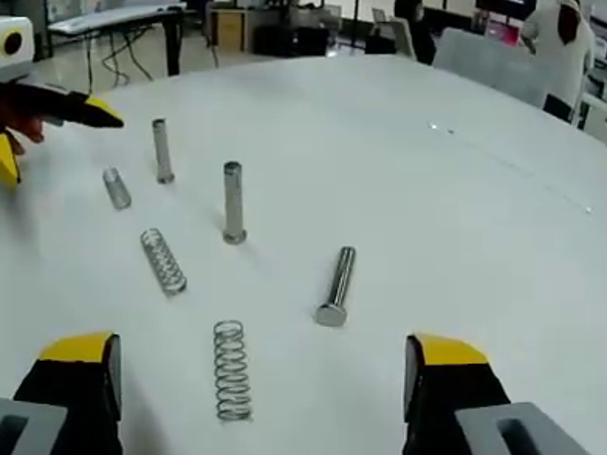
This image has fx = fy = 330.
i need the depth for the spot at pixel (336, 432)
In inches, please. Approx. 5.2 in
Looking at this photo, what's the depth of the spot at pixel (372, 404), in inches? Approx. 5.6 in
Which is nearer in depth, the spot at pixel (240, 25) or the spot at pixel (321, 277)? The spot at pixel (321, 277)
